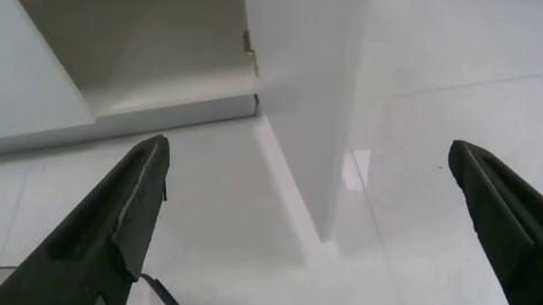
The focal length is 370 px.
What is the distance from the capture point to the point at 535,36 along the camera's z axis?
1.105m

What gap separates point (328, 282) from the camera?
0.718m

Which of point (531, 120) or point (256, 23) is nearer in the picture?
point (256, 23)

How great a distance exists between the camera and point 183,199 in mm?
845

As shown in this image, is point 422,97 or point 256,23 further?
point 422,97

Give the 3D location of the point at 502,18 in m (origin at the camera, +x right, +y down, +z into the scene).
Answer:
(0.735, -0.425, 1.163)

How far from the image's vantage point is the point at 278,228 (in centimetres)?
78.9

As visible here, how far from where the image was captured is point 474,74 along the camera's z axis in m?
1.028

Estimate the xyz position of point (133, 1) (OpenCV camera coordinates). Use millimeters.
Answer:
(-377, -414, 1048)

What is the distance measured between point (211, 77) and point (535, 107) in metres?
0.832

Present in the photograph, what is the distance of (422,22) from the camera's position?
117.3 centimetres

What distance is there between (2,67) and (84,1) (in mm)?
428

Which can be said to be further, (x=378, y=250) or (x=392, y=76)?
(x=392, y=76)

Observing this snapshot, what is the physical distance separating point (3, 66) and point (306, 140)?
0.591 m

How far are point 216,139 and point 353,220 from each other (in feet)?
1.266

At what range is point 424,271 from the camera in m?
0.718

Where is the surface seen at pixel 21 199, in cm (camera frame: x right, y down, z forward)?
(-57.5, 10.9, 87.7)

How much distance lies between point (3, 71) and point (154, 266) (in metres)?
0.473

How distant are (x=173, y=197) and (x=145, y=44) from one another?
393mm

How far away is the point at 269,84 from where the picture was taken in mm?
724

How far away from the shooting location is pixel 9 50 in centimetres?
69.5
